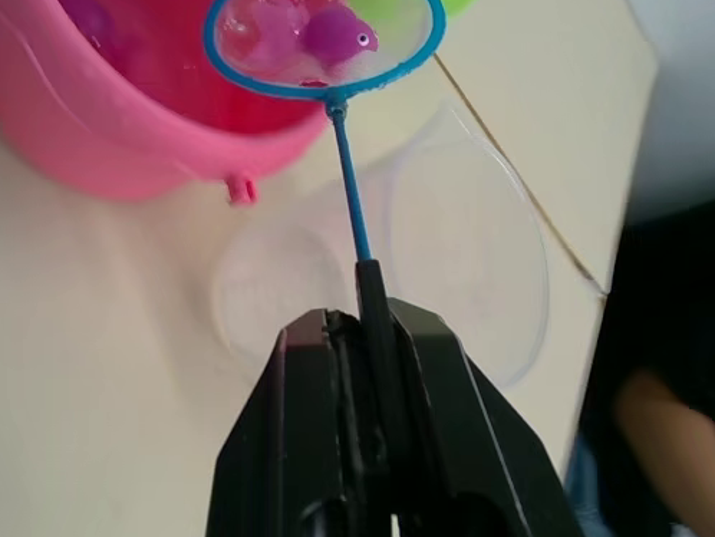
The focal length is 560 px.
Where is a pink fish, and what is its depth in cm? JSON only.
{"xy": [336, 35], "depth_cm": 17.1}
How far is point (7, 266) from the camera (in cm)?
19.4
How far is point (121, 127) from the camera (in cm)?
14.7
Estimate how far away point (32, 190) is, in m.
0.202
